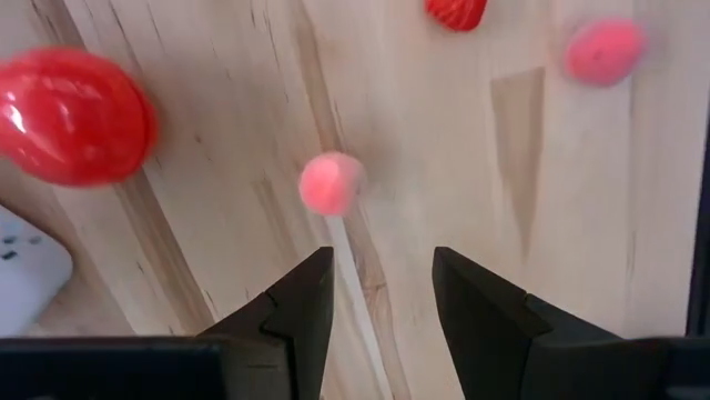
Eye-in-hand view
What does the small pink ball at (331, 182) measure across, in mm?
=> 29
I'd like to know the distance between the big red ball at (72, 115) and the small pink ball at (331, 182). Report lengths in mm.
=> 102
